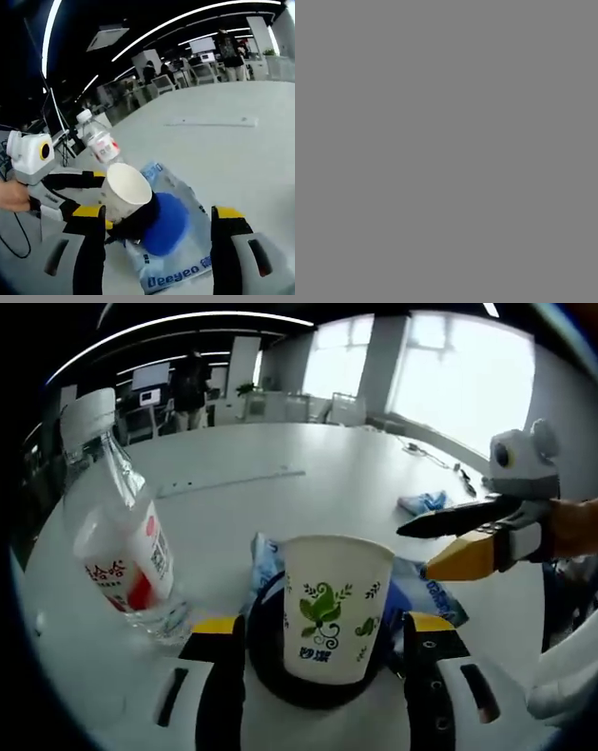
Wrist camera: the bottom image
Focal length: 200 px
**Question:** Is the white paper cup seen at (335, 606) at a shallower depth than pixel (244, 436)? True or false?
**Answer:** True

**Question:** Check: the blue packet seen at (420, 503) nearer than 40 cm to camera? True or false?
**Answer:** True

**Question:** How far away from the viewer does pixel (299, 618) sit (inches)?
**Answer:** 3.9 in

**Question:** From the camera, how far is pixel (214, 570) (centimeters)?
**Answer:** 19.5 cm

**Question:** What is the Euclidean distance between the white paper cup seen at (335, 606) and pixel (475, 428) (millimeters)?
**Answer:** 2383 mm

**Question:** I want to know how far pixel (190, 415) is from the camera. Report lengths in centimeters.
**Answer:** 194.5 cm

